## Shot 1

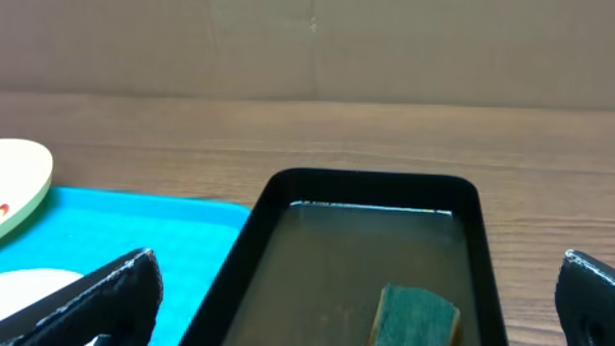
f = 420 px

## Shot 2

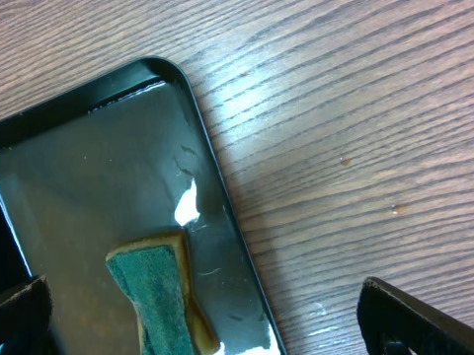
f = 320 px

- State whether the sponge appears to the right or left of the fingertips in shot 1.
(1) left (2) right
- 2
